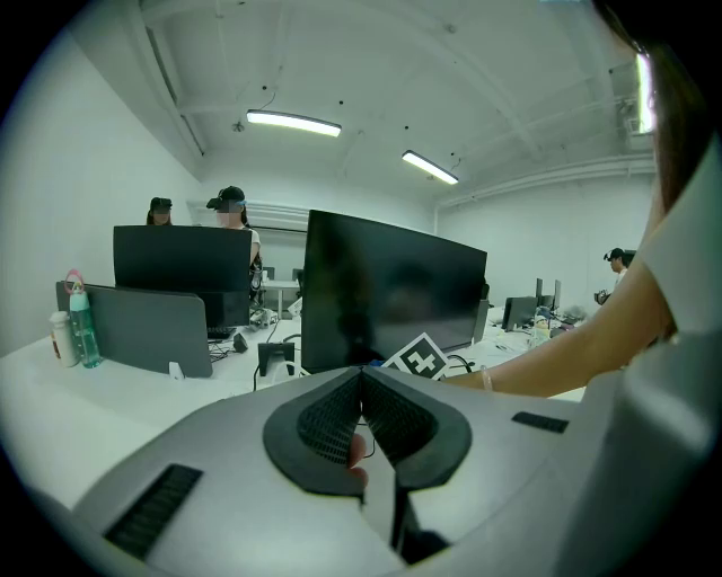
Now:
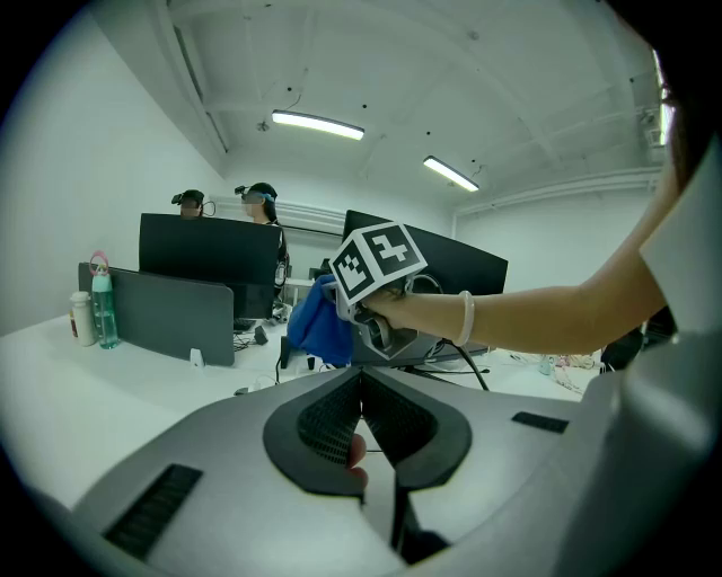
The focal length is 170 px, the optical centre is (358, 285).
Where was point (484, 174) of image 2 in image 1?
[463, 166]
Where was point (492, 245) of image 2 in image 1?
[472, 237]
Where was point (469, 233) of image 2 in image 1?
[451, 226]
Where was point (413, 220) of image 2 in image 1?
[393, 215]
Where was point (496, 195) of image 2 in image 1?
[477, 187]
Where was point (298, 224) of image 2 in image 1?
[279, 225]
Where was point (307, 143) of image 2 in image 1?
[284, 142]
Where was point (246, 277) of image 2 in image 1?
[222, 285]
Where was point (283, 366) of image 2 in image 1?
[262, 374]
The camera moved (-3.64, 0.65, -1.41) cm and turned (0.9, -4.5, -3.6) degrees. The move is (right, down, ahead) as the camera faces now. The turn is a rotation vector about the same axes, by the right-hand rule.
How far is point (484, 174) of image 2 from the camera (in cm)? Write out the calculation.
Match in image 1: (463, 166)
Lens distortion: too large to triangulate
Estimated depth ≈ 248.8 cm
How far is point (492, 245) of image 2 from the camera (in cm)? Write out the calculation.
Match in image 1: (472, 237)
Lens distortion: too large to triangulate
Estimated depth ≈ 283.6 cm
